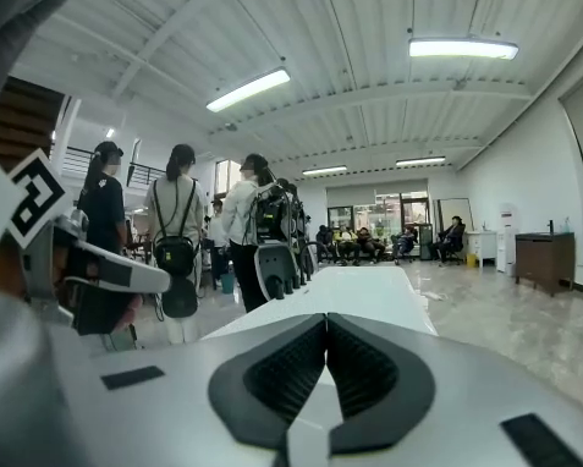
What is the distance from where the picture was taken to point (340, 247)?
478.5cm

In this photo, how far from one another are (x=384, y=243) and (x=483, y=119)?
3.608 m

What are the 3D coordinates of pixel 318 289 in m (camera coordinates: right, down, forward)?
(0.167, 0.360, 1.160)

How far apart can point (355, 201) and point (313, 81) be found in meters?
3.203

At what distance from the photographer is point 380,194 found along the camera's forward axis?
14.302 ft

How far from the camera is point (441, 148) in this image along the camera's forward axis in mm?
2979

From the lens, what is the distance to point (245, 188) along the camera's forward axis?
4.224 feet

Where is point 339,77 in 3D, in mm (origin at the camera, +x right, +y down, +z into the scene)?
(549, -2045, 1912)

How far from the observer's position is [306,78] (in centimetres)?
199.8

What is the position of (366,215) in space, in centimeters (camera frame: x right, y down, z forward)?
(194.2, -46.2, 455.5)

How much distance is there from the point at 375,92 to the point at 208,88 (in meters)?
2.333

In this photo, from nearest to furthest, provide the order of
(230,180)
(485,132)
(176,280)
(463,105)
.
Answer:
1. (176,280)
2. (463,105)
3. (485,132)
4. (230,180)

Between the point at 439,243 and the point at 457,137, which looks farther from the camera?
the point at 439,243

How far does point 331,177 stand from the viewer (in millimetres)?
4881

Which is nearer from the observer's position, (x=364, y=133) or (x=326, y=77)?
(x=326, y=77)

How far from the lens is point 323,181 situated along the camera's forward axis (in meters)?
4.959

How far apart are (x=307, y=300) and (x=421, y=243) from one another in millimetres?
4551

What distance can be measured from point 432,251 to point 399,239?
1.001 metres

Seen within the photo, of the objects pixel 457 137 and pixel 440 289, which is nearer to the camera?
pixel 440 289

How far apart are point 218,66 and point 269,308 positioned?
2668mm

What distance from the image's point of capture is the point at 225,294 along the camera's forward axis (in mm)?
2998

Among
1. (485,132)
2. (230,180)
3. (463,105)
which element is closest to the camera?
(463,105)

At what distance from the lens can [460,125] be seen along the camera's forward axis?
2317 mm
